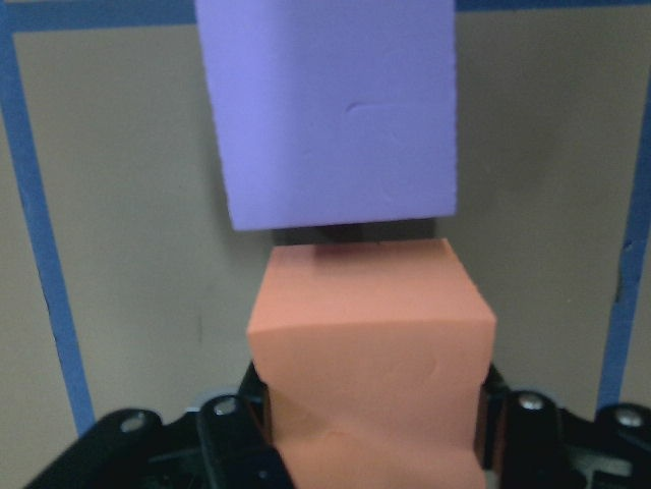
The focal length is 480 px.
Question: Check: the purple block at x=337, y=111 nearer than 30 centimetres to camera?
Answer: Yes

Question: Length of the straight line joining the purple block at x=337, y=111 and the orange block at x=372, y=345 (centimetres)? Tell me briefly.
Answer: Between the purple block at x=337, y=111 and the orange block at x=372, y=345, the distance is 5.8 centimetres.

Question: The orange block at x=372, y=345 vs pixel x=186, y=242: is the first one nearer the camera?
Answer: Yes

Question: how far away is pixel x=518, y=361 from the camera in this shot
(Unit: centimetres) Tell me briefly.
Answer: Pixel x=518, y=361 appears at a camera distance of 20.9 centimetres.

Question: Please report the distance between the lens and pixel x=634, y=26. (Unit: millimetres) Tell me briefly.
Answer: Looking through the camera, pixel x=634, y=26 is about 167 millimetres away.

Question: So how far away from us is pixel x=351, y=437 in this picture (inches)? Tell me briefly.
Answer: Along the camera's viewing axis, pixel x=351, y=437 is 5.1 inches out.

